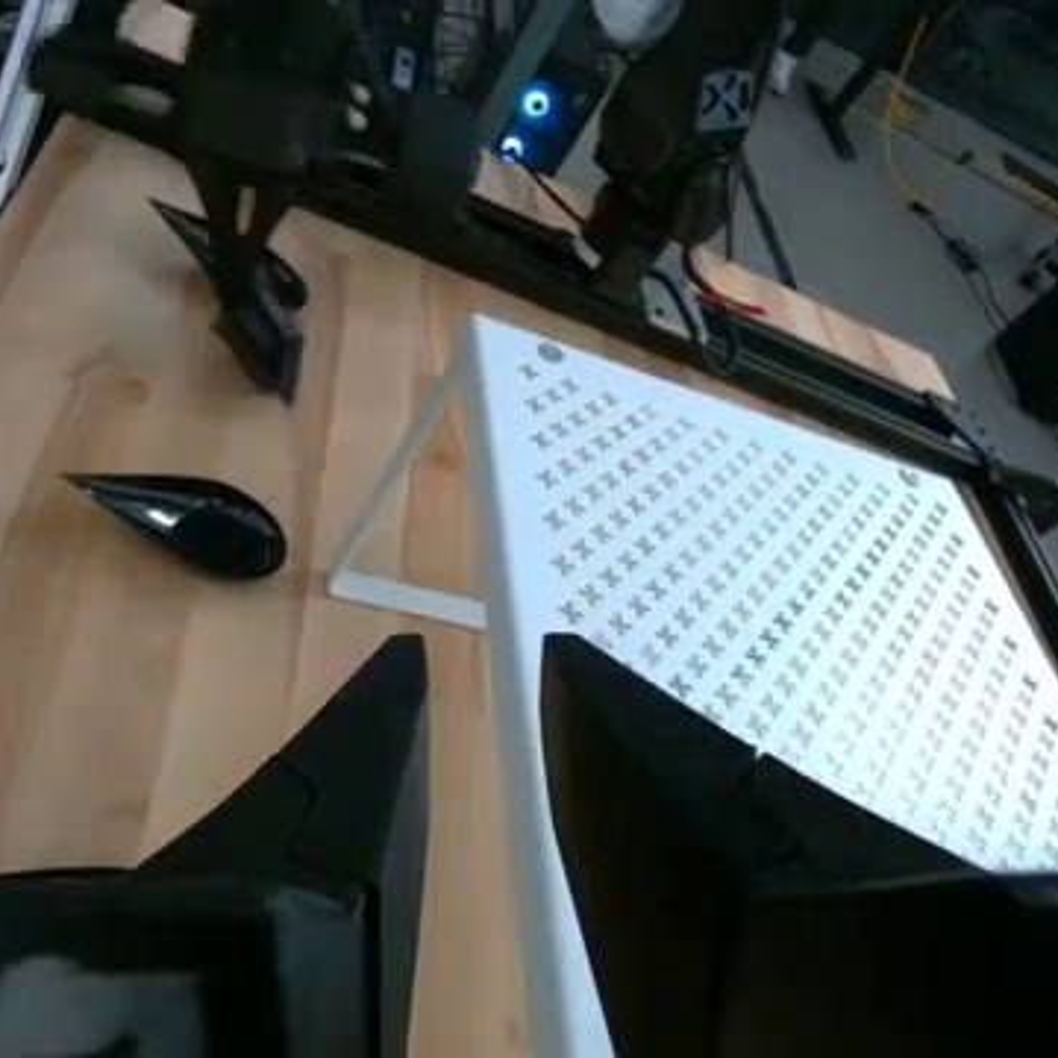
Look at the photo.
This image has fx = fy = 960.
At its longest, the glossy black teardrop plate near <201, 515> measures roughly 7.9 cm.
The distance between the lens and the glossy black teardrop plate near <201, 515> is 39.8 cm.
